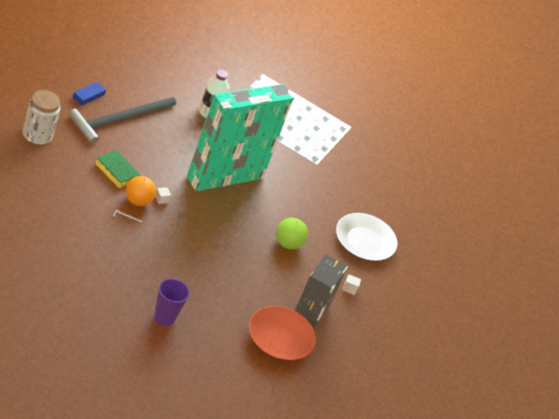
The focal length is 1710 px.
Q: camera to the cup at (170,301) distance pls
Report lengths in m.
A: ~4.03 m.
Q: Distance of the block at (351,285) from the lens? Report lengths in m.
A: ~4.34 m.
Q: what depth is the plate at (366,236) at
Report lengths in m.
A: ~4.51 m.
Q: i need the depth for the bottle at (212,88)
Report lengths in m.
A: ~4.61 m.
